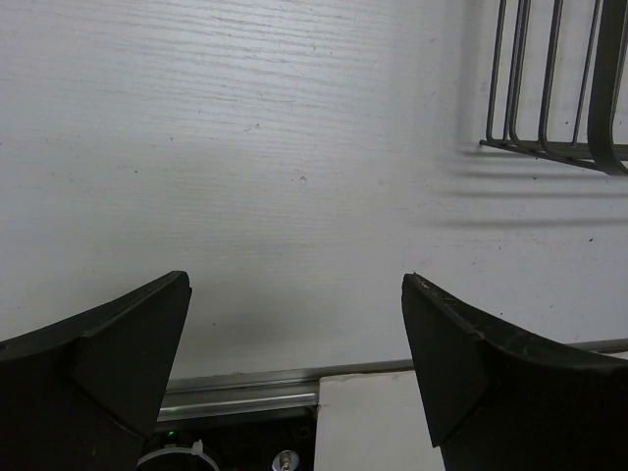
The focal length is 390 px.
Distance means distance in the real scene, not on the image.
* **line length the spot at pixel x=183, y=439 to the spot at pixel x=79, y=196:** 16.4 cm
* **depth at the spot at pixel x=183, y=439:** 24.7 cm
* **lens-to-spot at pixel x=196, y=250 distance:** 23.6 cm
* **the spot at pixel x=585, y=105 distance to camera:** 28.9 cm
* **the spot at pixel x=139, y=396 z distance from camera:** 10.8 cm
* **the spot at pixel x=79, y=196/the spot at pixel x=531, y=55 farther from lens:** The spot at pixel x=531, y=55
